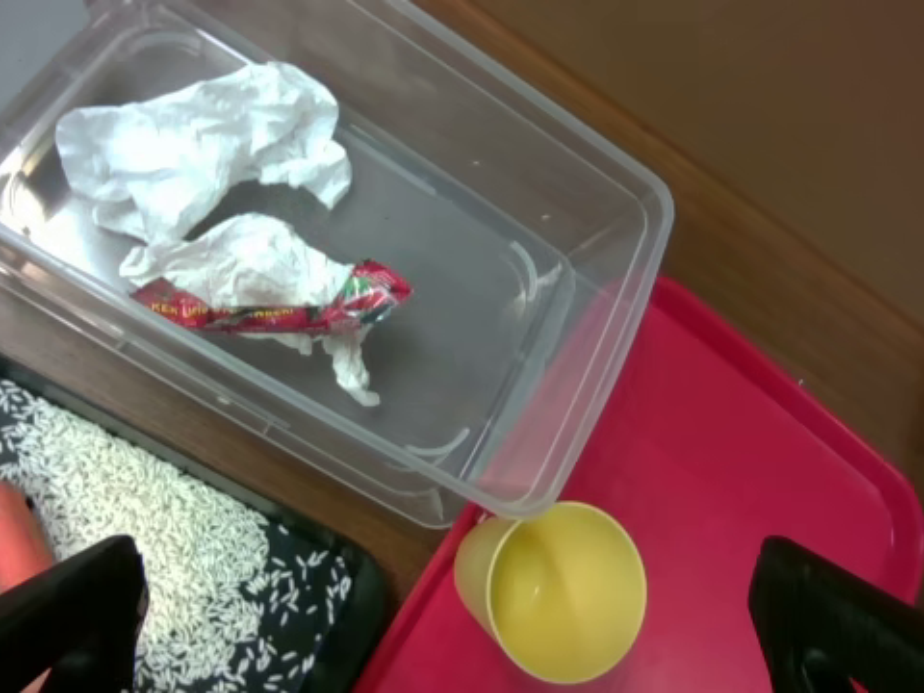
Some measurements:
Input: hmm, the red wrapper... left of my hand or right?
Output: left
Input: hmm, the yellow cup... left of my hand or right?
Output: right
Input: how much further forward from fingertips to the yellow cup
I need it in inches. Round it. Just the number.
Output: 7
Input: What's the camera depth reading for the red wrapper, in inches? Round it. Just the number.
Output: 12
